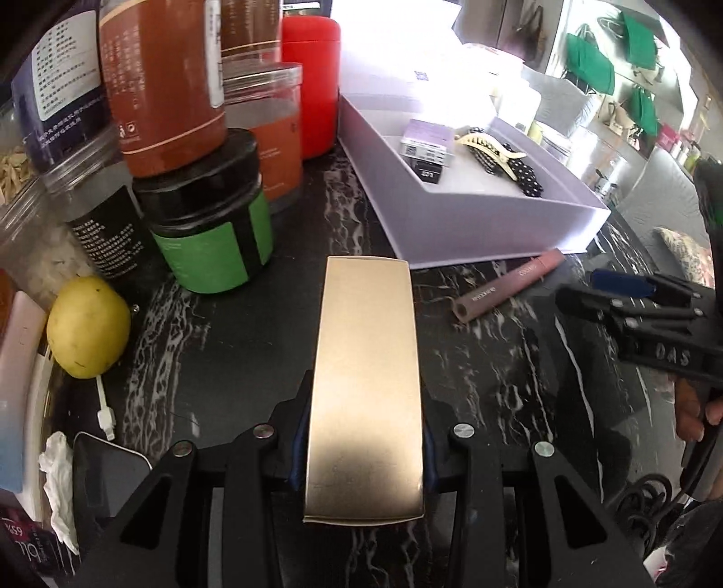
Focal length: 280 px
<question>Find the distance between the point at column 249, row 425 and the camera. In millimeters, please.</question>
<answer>113 mm</answer>
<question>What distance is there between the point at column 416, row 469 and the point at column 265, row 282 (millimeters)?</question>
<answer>131 mm</answer>
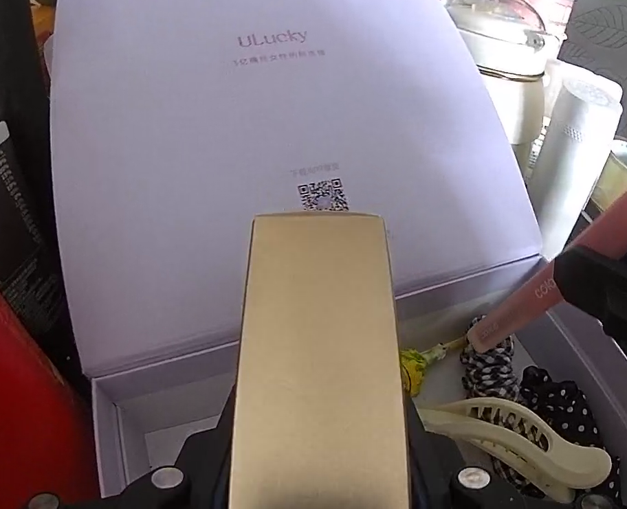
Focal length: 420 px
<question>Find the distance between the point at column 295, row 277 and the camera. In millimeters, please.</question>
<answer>100 mm</answer>
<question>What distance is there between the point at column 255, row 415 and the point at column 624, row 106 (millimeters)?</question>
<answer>602 mm</answer>
